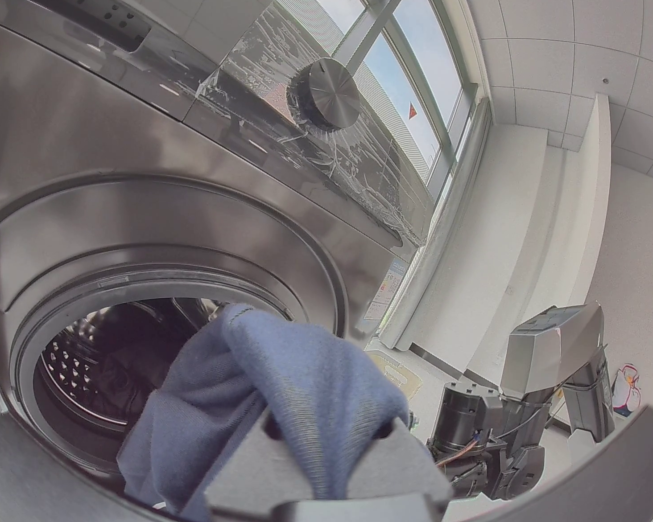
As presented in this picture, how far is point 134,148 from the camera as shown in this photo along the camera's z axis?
9.7cm

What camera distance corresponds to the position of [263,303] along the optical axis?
21.2cm

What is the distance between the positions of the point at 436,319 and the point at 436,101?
204.1 centimetres

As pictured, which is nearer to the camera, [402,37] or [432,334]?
[402,37]

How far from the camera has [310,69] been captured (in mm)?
130

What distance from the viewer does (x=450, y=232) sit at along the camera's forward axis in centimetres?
212.2

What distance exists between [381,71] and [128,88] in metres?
1.50

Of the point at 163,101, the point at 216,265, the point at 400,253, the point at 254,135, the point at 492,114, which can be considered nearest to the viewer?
the point at 163,101

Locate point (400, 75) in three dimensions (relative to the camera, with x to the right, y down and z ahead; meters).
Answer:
(0.502, -1.207, 1.180)

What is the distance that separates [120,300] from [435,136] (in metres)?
2.30

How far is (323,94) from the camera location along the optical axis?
0.467 ft

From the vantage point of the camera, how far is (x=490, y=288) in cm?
196.0

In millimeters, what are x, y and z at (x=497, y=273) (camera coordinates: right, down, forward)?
(1648, 160, 1945)

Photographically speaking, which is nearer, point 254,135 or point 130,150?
point 130,150

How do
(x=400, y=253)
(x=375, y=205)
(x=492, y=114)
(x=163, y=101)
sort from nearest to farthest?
(x=163, y=101), (x=375, y=205), (x=400, y=253), (x=492, y=114)

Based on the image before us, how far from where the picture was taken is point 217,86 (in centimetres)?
10.6

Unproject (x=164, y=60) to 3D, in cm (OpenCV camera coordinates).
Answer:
(-9.1, -10.8, 8.1)

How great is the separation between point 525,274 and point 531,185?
0.93 metres

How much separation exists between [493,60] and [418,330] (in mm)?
2748

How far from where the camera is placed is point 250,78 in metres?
0.11

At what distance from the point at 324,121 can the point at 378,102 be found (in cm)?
135.4

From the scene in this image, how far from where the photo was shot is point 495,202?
2006mm

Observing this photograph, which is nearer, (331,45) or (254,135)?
(254,135)
